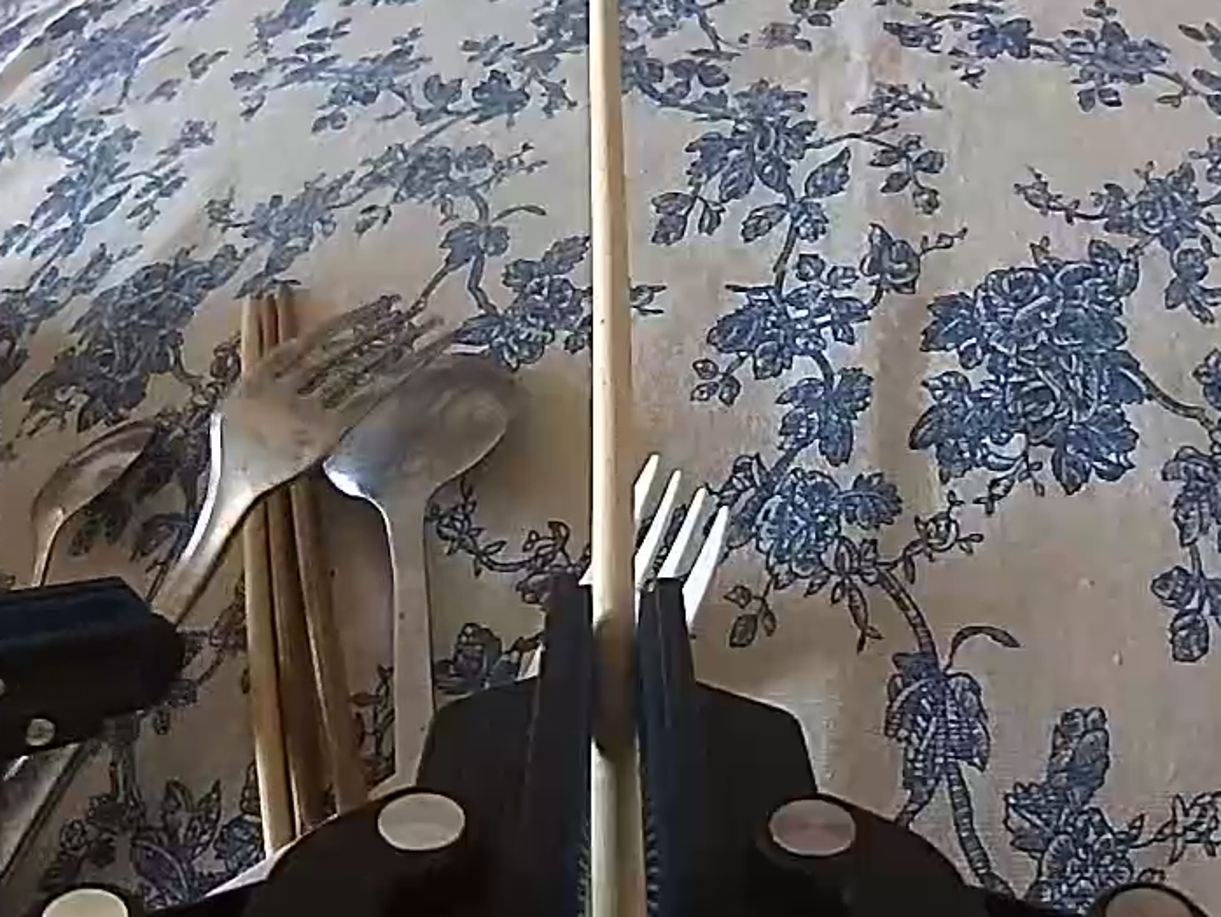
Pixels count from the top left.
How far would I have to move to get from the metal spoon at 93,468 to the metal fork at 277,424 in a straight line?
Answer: ~6.5 centimetres
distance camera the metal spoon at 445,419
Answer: ~22.3 centimetres
